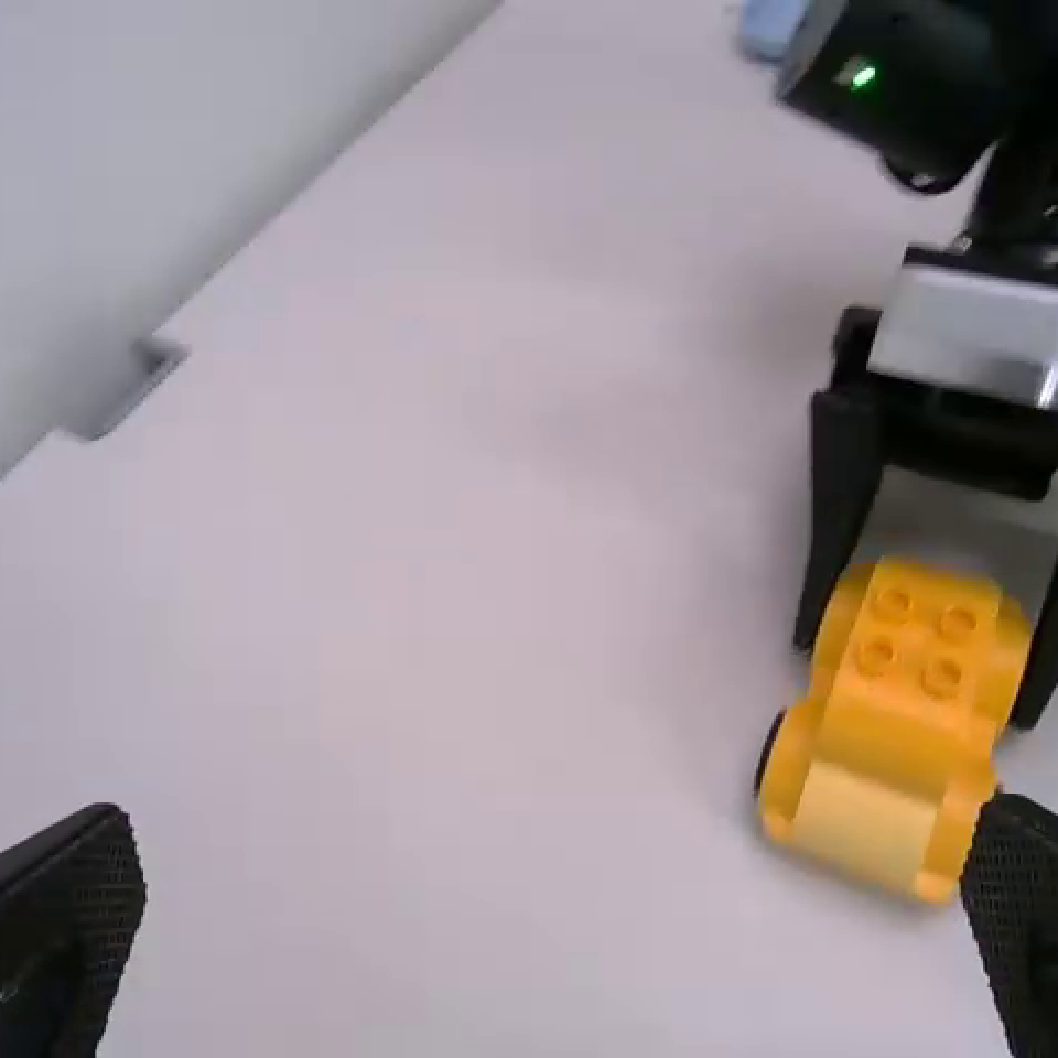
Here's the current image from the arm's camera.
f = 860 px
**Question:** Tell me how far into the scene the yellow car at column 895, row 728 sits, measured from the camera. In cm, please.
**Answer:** 21.8 centimeters.

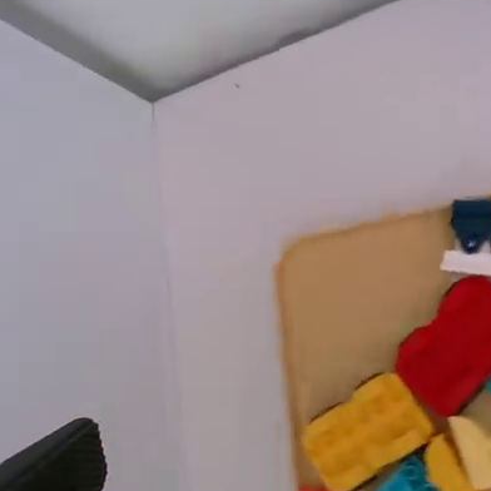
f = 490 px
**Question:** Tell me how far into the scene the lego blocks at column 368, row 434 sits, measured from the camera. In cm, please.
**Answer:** 35.8 centimeters.

